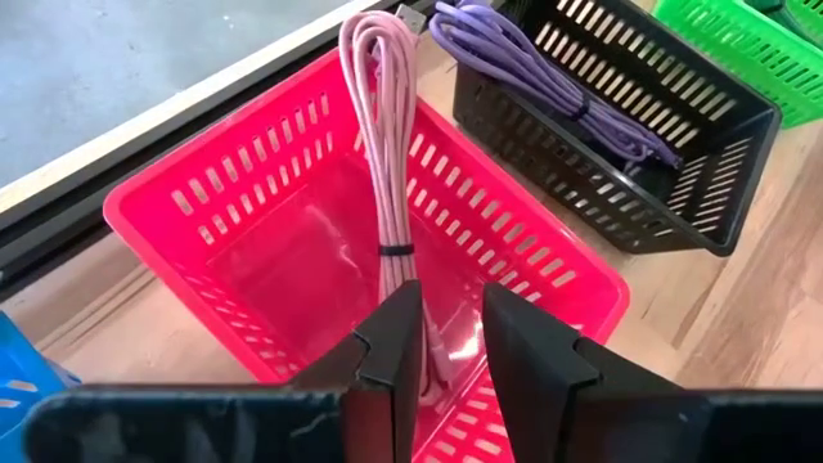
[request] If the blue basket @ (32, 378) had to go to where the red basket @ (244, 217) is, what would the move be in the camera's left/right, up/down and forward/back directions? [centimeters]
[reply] 3.2 right, 4.6 up and 6.4 forward
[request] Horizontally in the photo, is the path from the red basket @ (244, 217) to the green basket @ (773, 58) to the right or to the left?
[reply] right
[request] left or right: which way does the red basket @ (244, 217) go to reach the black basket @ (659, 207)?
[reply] right
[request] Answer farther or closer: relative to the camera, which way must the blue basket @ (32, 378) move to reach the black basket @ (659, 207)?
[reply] farther
